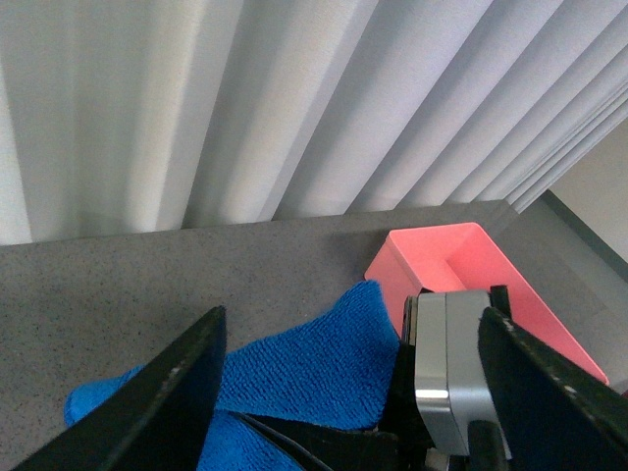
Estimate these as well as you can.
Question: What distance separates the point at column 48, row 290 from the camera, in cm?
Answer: 44.5 cm

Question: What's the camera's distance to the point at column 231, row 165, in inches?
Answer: 22.6 in

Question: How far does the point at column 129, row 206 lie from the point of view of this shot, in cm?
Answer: 55.0 cm

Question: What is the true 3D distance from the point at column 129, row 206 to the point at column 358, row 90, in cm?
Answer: 36.4 cm

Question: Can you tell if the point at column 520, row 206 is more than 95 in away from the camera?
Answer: nope

